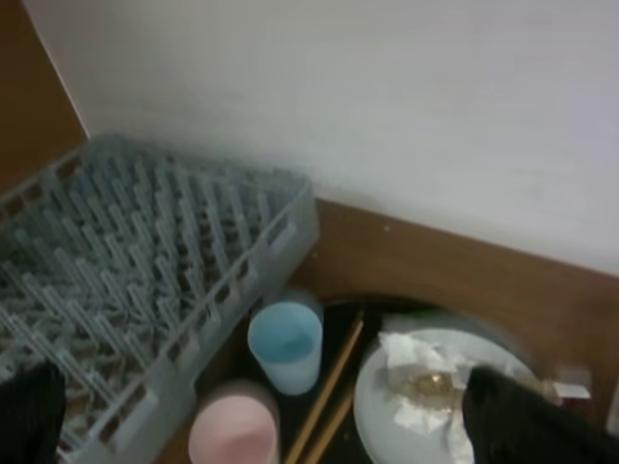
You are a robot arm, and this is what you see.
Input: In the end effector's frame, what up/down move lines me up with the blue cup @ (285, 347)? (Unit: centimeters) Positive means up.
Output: -22.7
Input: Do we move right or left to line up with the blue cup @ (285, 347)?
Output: right
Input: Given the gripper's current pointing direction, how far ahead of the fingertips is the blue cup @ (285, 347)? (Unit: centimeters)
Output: 28.3
